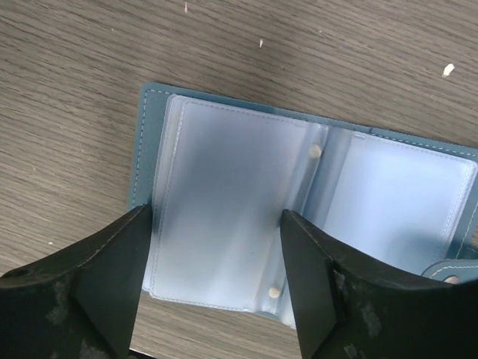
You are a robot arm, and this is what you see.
The light-blue card holder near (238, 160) lies ahead of the gripper tips, along the gripper axis, by 1.6 cm.
The left/right displacement of the light-blue card holder relative to the tool tip is 1.1 cm right.
